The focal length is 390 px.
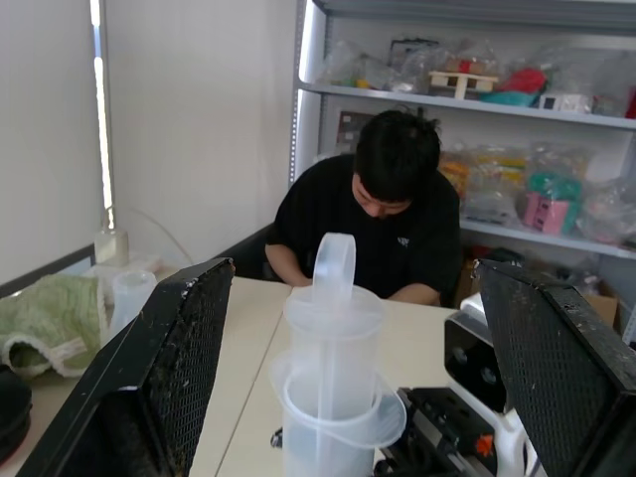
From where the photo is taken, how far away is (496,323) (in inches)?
3.66

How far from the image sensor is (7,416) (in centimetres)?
35.6

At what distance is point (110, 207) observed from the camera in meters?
1.015

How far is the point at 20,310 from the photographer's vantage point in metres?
0.477

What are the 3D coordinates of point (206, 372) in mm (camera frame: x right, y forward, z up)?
(-23, 80, -27)

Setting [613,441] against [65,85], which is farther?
[65,85]

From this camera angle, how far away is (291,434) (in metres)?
0.167

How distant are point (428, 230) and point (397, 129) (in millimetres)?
280

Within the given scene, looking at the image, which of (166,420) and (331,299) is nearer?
(166,420)

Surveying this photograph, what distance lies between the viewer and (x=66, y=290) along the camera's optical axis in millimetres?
533

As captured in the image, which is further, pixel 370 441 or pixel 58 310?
pixel 58 310

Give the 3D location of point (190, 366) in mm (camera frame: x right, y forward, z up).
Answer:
(-24, 72, -23)

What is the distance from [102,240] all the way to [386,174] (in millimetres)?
556

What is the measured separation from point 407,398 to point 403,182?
66.0 centimetres

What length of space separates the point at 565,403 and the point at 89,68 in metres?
1.108

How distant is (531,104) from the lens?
4.667 feet

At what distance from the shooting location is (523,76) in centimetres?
145.7

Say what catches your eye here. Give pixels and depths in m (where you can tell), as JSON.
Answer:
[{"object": "ring", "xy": [335, 266]}, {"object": "seated person", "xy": [397, 220], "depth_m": 0.974}]
